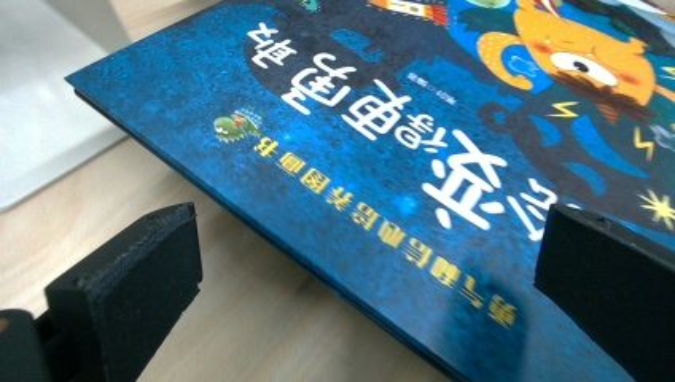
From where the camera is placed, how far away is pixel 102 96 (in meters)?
0.10

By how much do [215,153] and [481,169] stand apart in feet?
0.27

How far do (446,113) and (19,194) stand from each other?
0.17 metres

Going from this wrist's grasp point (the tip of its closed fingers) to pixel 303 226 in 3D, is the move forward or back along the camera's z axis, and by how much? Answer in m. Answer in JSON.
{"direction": "back", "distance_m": 0.024}

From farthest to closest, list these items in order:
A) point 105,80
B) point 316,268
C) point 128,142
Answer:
point 128,142 > point 105,80 > point 316,268

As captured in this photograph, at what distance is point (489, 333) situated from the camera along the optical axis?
0.267ft

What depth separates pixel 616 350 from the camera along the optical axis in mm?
67

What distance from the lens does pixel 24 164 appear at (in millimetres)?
140

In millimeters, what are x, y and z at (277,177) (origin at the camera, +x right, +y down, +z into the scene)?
(-16, -4, 96)

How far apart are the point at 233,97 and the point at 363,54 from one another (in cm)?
6.4

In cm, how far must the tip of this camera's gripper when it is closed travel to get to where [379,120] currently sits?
3.2

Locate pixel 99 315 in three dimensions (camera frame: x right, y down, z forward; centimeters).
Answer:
(-3.6, 1.9, 5.2)

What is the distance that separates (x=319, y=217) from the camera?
0.09m

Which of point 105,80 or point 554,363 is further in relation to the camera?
point 105,80

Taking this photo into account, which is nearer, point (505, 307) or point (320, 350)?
point (505, 307)

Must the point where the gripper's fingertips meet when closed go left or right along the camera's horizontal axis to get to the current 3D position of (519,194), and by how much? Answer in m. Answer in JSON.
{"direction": "right", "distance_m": 0.047}

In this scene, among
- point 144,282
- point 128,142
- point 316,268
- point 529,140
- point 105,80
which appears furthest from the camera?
point 128,142

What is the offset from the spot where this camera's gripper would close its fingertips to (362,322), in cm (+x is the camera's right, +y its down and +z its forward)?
(0.0, 4.5, 2.2)

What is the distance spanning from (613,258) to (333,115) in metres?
0.08

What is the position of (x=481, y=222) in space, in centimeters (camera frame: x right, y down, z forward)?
(4.2, 0.9, 9.9)

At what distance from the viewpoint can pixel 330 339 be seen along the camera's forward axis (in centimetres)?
12.9

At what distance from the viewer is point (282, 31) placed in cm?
14.9

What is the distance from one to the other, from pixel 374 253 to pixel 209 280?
0.08 metres

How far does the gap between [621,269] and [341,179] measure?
66 millimetres

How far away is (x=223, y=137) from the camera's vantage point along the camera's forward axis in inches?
3.97

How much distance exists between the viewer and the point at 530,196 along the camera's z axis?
108 mm

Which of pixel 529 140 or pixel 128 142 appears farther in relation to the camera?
pixel 128 142
